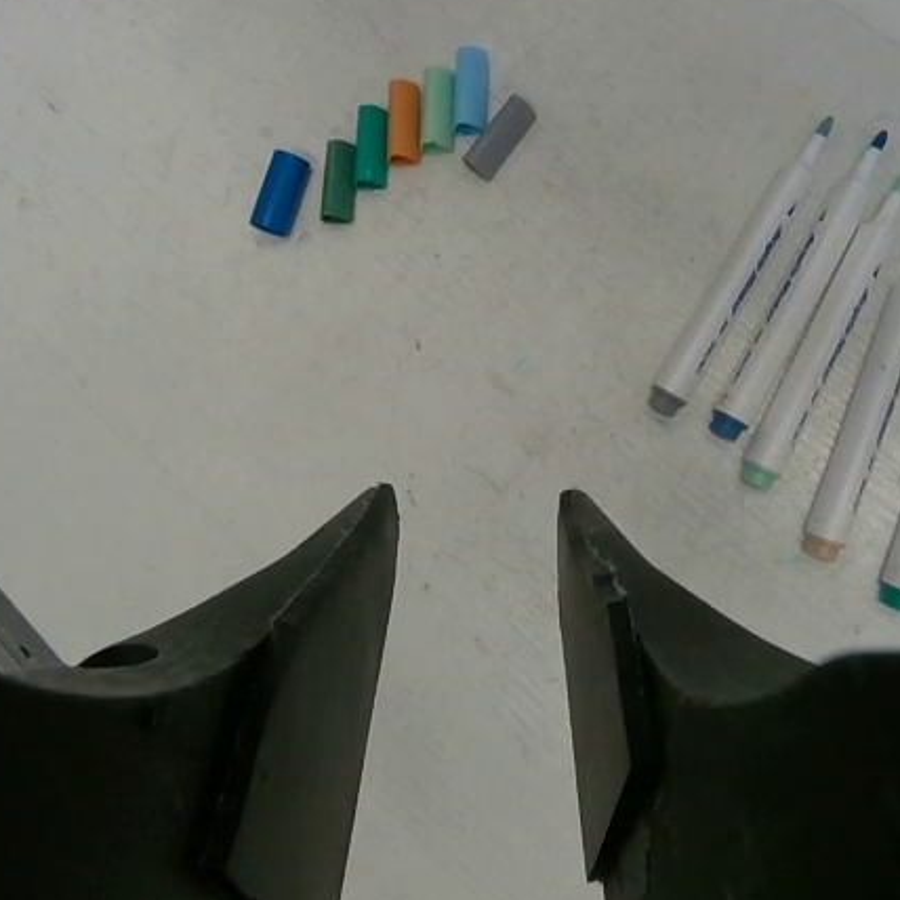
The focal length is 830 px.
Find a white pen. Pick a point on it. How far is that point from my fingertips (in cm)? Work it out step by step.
Where the fingertips would meet: pixel (474, 510), depth ≈ 14.9 cm
White pen: pixel (684, 364), depth ≈ 27.4 cm
Forward = object depth - fingertip depth = 27.4 - 14.9 = 12.5 cm
Right of the fingertips ≈ 6.4 cm
Down from the fingertips ≈ -3.4 cm
Straight-line distance = √(forward² + right² + down²) = √(12.5² + 6.4² + (-3.4)²) = 14.4 cm
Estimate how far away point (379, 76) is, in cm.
32.3
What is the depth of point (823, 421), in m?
0.27
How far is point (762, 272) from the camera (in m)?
0.28
